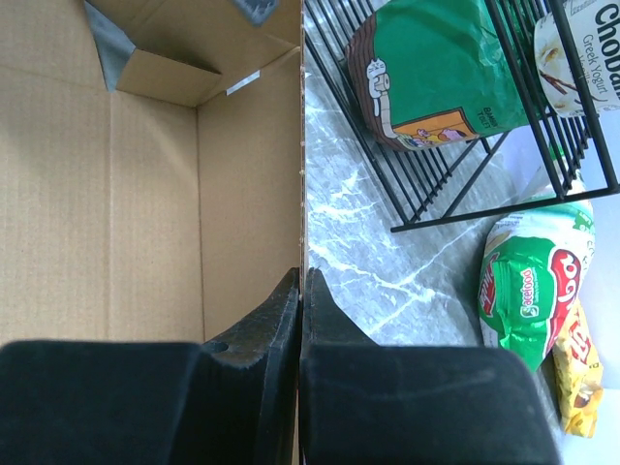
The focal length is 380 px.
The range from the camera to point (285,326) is 8.8 cm.
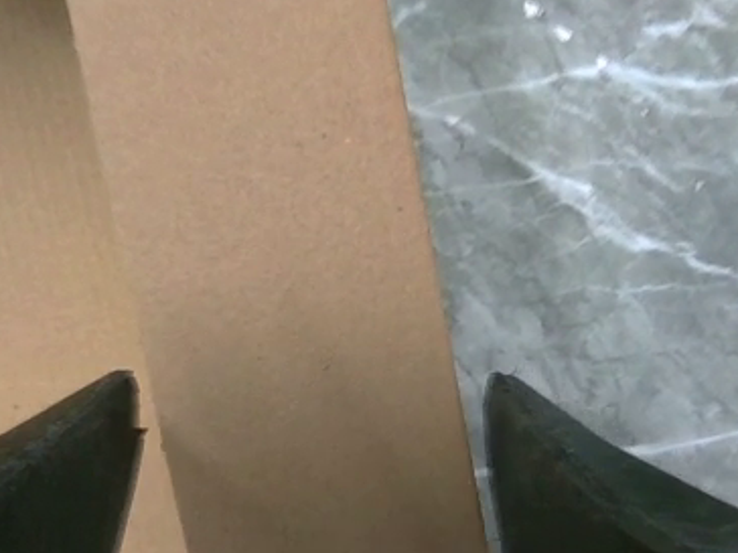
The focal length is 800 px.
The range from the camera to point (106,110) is 12.4 cm.
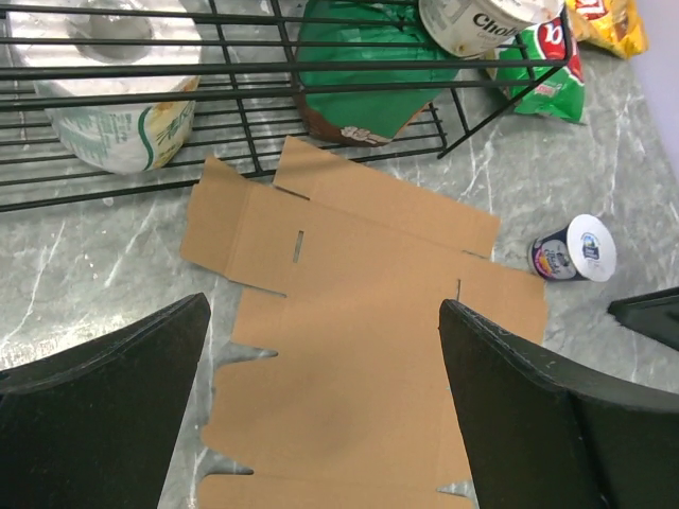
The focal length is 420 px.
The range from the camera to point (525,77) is 42.8 cm.
